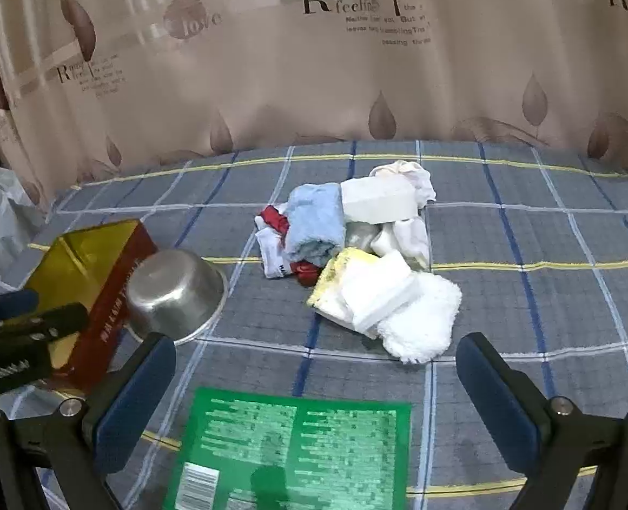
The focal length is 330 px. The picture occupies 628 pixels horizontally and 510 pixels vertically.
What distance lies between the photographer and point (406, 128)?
489mm

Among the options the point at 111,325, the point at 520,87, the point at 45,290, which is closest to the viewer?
the point at 111,325

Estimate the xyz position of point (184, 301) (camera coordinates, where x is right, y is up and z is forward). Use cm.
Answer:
(-12.5, -4.6, 30.4)

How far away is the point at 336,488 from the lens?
0.457 ft

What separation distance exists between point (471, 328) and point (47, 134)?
2.846ft

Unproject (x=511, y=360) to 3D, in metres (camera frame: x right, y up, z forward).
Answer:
(0.165, -0.090, 0.233)

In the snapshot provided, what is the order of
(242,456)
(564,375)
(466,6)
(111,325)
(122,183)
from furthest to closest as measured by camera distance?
(122,183), (466,6), (111,325), (564,375), (242,456)

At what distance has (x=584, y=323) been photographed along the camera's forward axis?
23.6cm

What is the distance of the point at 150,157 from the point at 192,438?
0.600m

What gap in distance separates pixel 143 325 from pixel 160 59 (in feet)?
1.419

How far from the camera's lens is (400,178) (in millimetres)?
329

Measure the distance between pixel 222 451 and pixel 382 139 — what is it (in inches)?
19.11

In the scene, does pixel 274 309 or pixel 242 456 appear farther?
pixel 274 309

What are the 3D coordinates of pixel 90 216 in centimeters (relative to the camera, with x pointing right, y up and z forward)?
(-42.6, 6.8, 52.7)

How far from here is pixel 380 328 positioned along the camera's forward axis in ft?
0.820

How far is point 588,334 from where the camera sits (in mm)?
227

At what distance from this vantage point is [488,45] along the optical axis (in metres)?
0.370

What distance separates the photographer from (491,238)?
0.342m

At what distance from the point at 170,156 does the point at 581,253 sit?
0.701m

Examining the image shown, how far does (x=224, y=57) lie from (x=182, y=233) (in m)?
0.287

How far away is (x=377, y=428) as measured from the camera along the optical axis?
163 mm

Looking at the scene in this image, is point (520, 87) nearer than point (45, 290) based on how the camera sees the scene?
No

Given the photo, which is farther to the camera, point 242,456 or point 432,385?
point 432,385
